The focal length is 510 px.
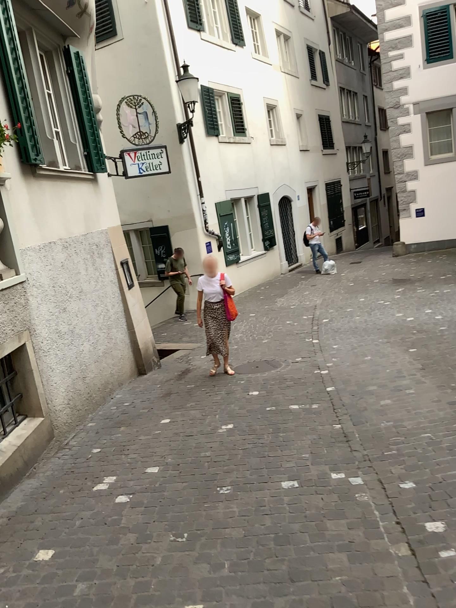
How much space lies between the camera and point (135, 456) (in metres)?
4.16

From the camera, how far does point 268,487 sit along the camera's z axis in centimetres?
336

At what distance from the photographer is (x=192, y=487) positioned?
348cm

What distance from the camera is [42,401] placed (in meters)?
4.46

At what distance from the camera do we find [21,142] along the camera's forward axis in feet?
14.9

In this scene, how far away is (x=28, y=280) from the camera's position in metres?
4.49

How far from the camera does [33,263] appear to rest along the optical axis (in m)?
4.71

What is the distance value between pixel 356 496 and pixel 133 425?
2550 millimetres

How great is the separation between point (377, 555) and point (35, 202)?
4101 mm

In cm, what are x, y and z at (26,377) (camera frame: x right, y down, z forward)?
(-176, 65, 439)

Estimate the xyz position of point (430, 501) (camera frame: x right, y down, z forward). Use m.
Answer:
(1.16, 1.15, 2.94)

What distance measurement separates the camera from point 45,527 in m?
3.14

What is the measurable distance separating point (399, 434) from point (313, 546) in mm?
1578

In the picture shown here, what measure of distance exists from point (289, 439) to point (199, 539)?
1.51 m

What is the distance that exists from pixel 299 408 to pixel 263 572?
8.12 ft

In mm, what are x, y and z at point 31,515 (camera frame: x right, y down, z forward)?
(-1294, 1393, 3314)

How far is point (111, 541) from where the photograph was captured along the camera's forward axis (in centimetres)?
289
